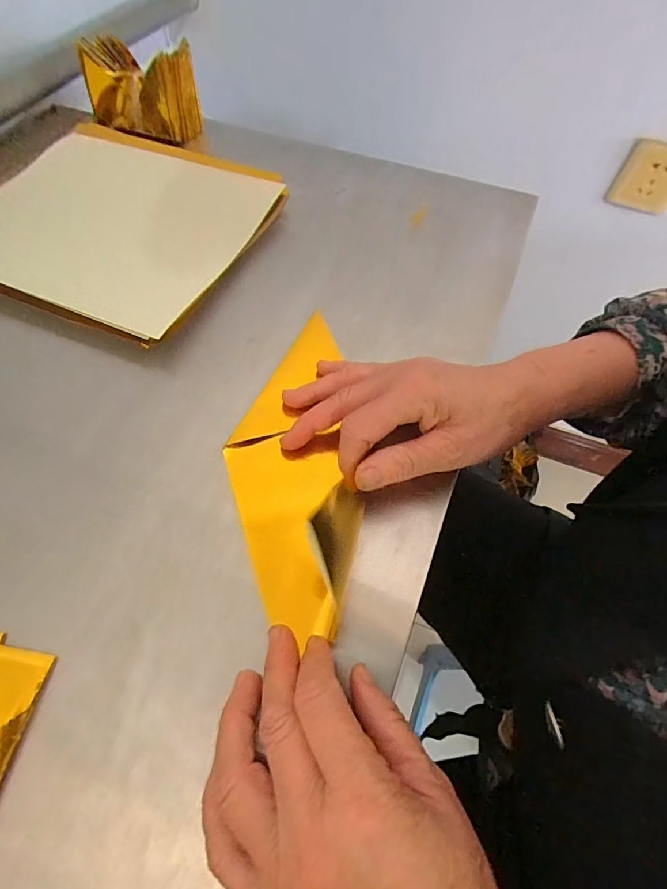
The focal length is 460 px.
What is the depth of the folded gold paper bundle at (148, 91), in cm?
48.6
